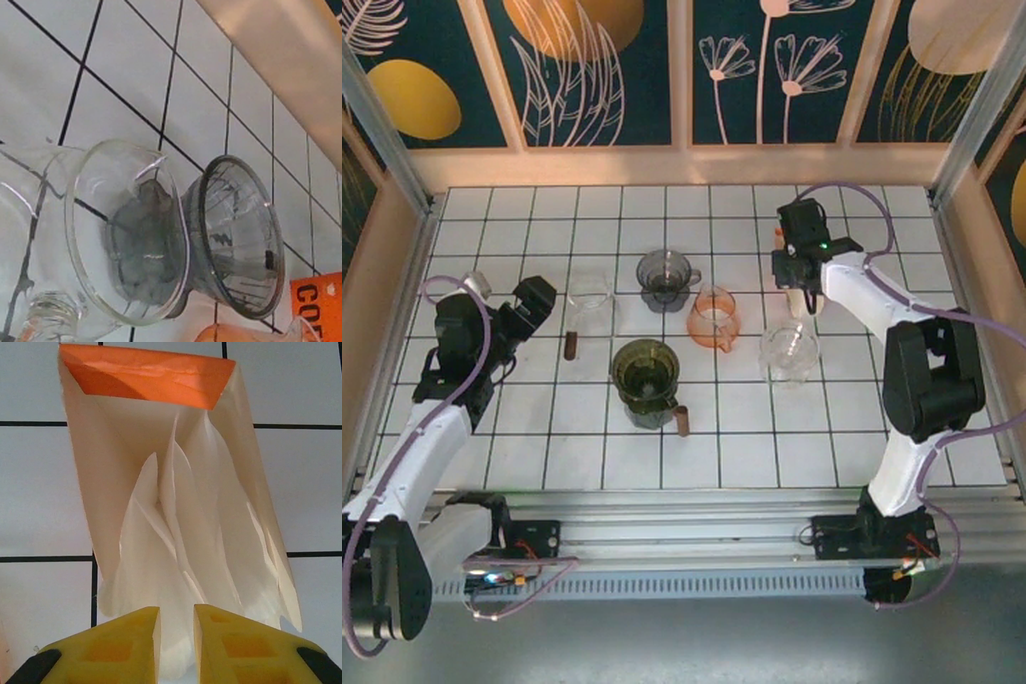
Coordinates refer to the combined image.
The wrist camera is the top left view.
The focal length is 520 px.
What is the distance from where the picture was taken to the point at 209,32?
0.572m

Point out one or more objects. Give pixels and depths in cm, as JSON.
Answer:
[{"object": "grey dripper", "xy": [232, 233], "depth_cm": 39.2}]

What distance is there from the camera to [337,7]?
1.865 ft

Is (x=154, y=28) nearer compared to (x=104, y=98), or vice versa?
(x=104, y=98)

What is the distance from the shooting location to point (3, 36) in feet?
1.059

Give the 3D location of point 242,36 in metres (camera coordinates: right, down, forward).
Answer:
(0.083, -0.158, 0.612)

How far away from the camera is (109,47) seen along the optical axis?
416mm

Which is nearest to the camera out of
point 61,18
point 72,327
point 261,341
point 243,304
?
point 72,327

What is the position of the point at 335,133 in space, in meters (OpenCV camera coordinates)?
(0.229, -0.054, 0.755)

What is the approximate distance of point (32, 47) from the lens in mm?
342

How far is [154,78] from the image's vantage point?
18.09 inches

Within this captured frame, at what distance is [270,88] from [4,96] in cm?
43.4

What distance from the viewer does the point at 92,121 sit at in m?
0.378

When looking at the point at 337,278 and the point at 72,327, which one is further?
the point at 337,278

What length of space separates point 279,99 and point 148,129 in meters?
0.311

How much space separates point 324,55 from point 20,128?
1.413 ft

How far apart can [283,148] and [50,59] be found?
383 mm

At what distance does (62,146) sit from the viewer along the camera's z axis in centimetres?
34.4
